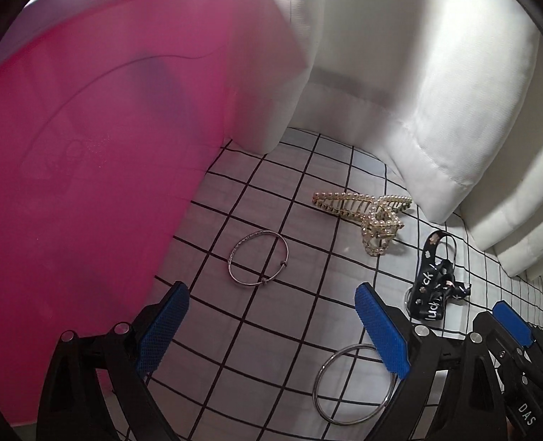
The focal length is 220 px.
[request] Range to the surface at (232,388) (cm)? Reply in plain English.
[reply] The surface at (232,388) has a depth from the camera of 9.7 cm.
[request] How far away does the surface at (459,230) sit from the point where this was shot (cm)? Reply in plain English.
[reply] From where the picture was taken, the surface at (459,230) is about 18.3 cm away.
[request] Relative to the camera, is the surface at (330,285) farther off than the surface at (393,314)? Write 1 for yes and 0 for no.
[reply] 1
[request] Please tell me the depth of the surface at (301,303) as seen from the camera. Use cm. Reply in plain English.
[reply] Along the camera's viewing axis, the surface at (301,303) is 13.1 cm out.
